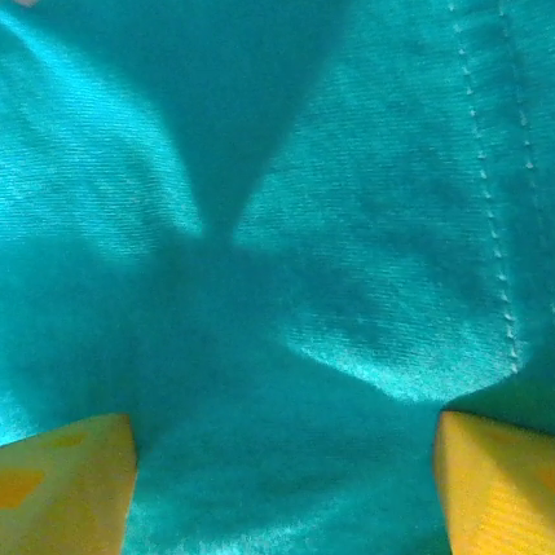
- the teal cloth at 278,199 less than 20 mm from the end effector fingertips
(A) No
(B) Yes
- A
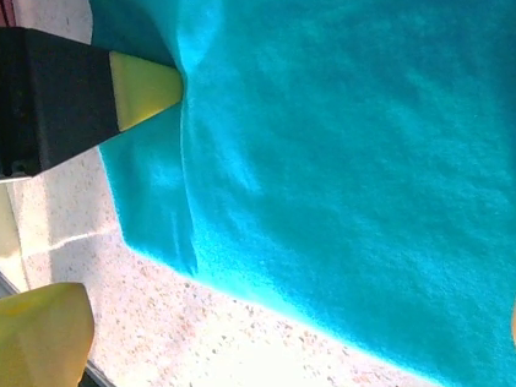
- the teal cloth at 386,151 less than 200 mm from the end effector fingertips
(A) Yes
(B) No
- A
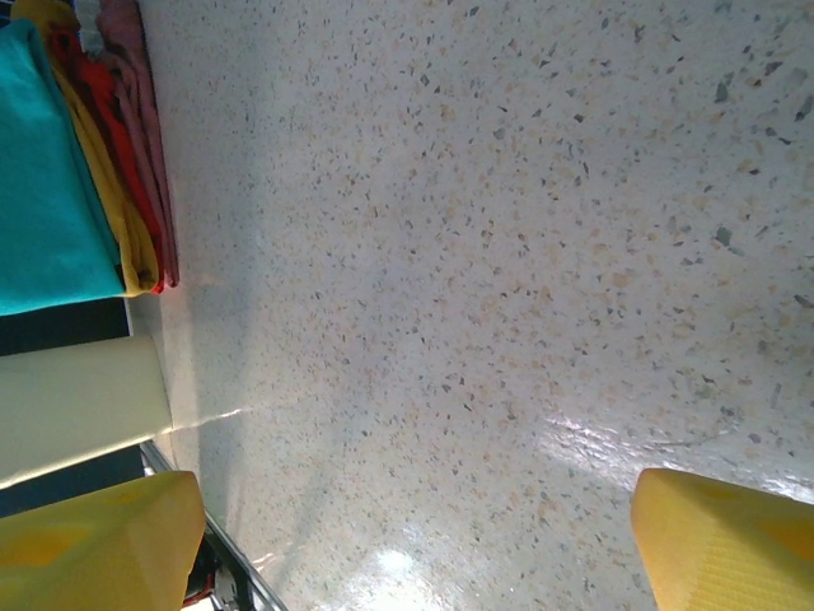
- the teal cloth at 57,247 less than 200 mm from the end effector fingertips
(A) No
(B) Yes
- A
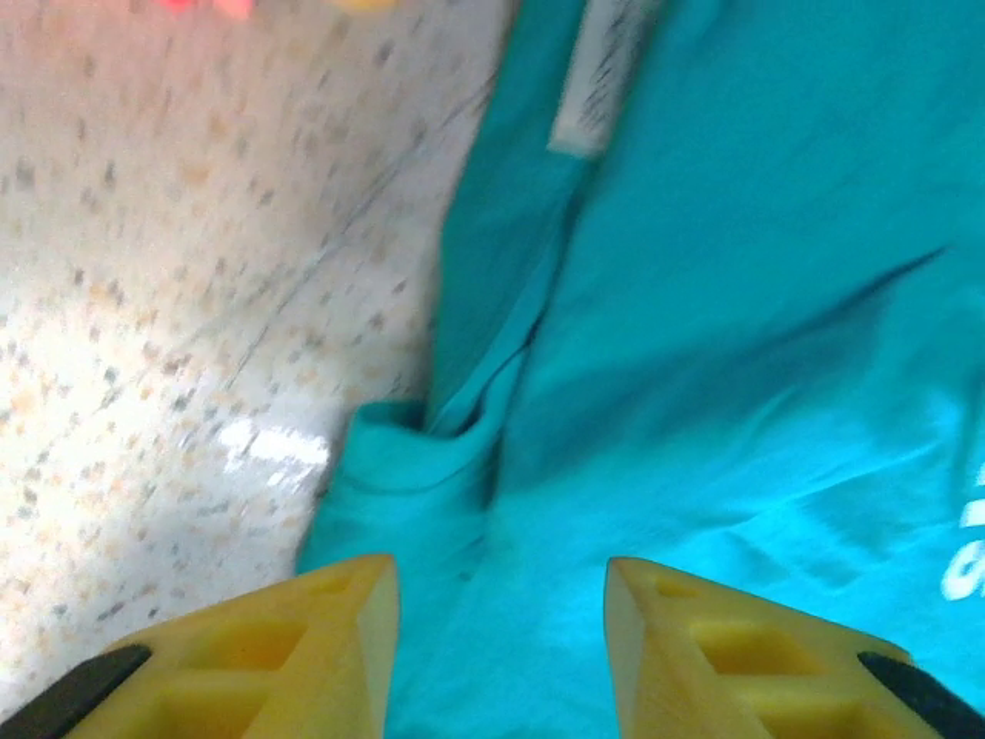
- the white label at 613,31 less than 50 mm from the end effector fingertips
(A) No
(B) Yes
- A
